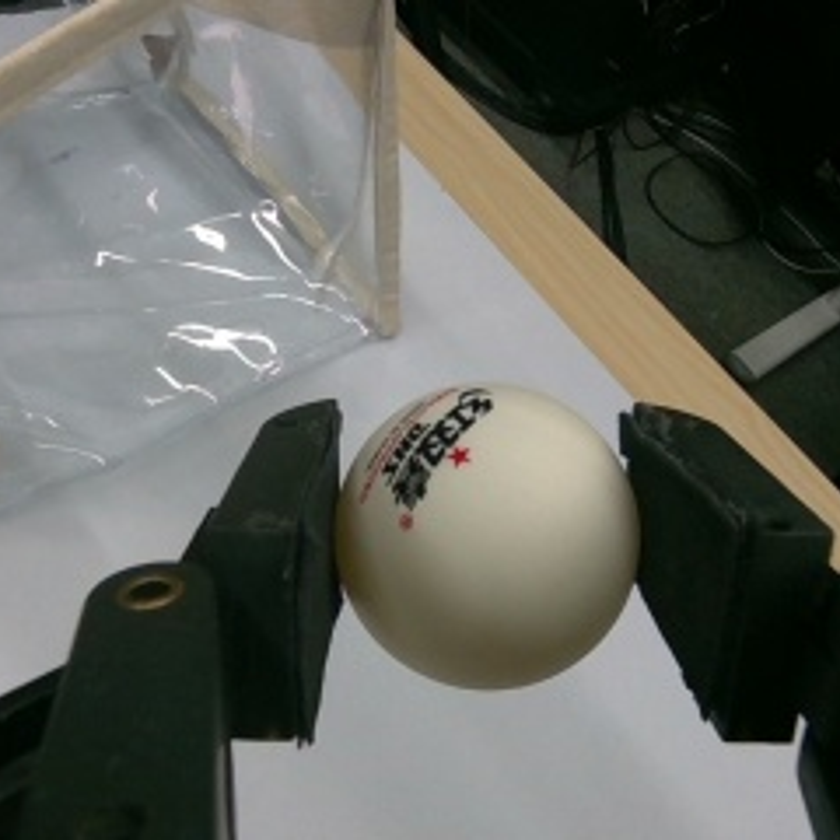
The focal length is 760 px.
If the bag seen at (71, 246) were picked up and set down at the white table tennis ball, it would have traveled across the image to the right.
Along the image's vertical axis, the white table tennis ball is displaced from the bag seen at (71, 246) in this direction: down.
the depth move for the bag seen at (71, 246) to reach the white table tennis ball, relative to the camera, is closer
